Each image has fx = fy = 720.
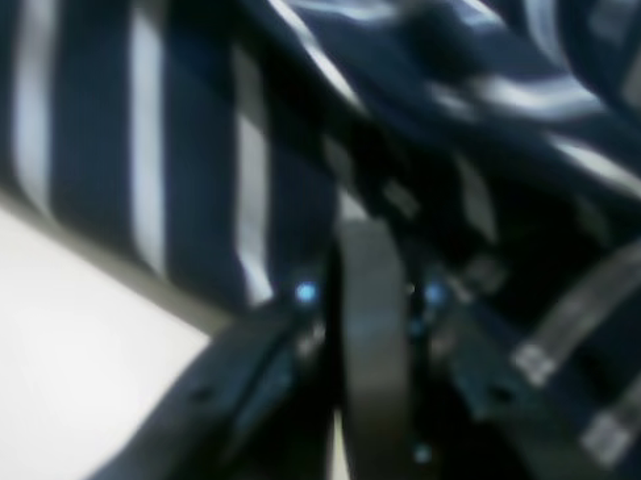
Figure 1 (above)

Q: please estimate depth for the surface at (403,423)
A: about 90 mm
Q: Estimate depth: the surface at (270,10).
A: about 197 mm
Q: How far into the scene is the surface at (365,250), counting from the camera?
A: about 109 mm
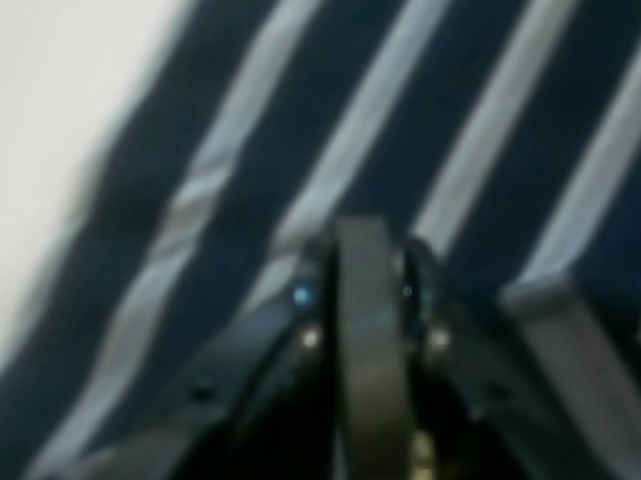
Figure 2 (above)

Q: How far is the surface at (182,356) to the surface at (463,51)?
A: about 90 mm
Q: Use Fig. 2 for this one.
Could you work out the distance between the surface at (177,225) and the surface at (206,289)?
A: about 16 mm
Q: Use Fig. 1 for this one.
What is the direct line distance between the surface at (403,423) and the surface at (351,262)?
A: about 27 mm
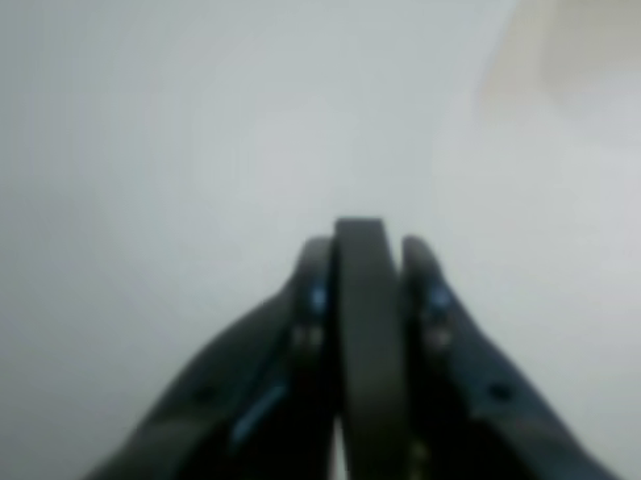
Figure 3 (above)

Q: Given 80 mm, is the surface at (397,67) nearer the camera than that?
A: nope
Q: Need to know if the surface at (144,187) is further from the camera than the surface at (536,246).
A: yep
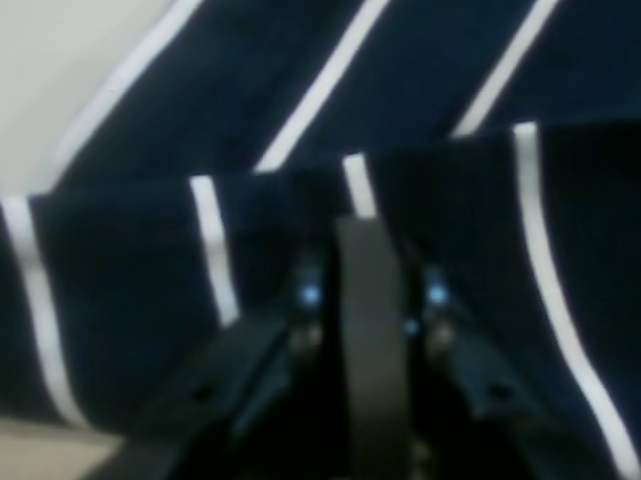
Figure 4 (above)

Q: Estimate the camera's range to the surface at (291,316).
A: about 97 mm
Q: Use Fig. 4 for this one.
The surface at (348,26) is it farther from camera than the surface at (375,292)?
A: yep
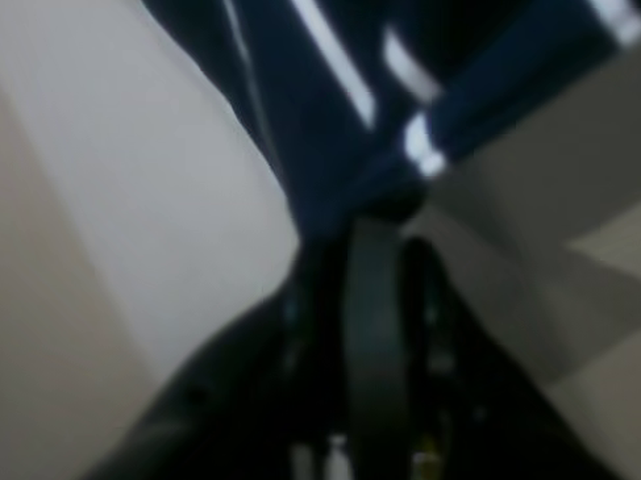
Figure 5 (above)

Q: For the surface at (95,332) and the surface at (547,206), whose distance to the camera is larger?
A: the surface at (95,332)
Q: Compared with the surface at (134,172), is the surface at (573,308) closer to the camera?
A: yep
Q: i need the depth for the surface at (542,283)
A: about 161 mm
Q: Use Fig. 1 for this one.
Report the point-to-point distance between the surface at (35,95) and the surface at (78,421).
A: about 79 mm
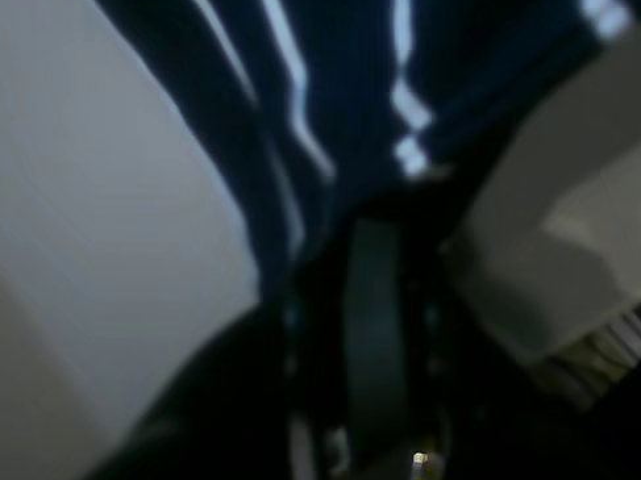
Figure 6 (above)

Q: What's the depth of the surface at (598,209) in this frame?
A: about 139 mm
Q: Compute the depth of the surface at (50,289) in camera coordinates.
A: about 290 mm
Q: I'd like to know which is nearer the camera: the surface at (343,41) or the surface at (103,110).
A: the surface at (343,41)
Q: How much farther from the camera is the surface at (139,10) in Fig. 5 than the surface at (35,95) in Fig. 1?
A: 44 mm
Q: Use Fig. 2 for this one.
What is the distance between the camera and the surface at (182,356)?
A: about 157 mm
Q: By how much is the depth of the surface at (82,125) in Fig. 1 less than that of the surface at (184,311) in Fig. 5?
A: 105 mm
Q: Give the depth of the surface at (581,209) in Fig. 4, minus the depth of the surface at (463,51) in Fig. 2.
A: -21 mm
